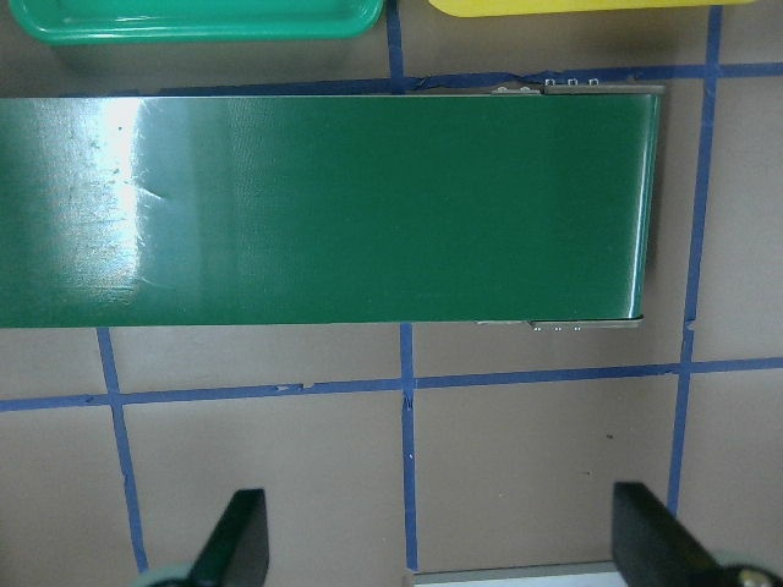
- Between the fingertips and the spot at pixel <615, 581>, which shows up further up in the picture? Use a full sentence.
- The fingertips are further up in the picture.
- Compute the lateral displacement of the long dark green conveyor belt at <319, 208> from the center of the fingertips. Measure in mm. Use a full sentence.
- In the left-right direction, the long dark green conveyor belt at <319, 208> is displaced from the claw by 61 mm left.
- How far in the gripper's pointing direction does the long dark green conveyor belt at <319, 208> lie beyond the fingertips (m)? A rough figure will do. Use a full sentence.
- In the gripper's forward direction, the gap from the tips to the long dark green conveyor belt at <319, 208> measures 0.23 m.
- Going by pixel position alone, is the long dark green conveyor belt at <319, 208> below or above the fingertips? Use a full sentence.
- The long dark green conveyor belt at <319, 208> appears above the fingertips in the image.
